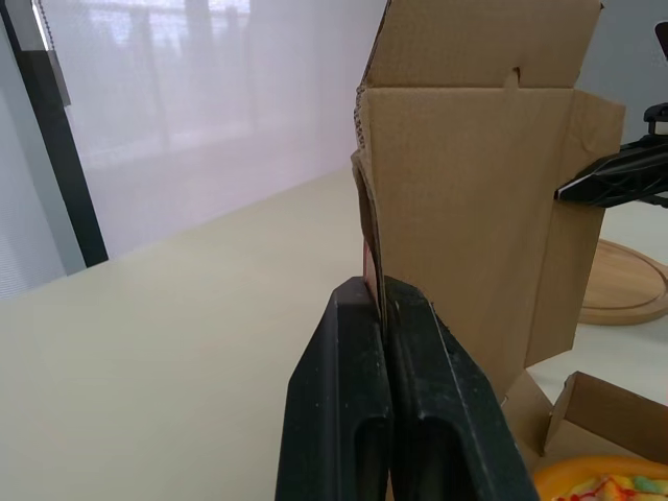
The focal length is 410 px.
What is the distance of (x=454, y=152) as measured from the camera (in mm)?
137

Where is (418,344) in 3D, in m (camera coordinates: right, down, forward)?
(0.013, 0.015, 0.067)

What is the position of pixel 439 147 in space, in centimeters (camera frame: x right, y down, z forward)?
(3.2, -3.3, 12.9)

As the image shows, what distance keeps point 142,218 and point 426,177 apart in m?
0.68

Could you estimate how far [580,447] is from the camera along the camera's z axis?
264 mm

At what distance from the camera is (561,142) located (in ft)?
0.67

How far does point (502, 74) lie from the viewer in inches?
5.75

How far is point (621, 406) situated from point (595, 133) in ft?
0.56

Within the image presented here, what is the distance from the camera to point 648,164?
0.726 ft

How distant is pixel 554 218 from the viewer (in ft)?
0.74

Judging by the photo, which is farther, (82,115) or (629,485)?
(82,115)

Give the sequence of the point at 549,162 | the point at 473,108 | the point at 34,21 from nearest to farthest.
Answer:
the point at 473,108
the point at 549,162
the point at 34,21

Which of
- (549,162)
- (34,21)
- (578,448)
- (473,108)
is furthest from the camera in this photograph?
(34,21)

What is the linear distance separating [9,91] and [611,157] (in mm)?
653

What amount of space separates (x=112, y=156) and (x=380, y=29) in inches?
26.06

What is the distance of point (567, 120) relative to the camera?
0.653 feet

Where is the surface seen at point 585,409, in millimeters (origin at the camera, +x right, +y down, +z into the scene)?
(166, 105, 273)

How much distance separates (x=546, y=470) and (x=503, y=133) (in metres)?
0.20

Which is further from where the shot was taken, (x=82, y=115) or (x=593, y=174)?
(x=82, y=115)

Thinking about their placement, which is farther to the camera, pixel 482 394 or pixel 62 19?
pixel 62 19

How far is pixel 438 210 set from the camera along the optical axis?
0.14 m

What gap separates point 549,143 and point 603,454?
0.20 metres

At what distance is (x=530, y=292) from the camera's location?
0.24 metres
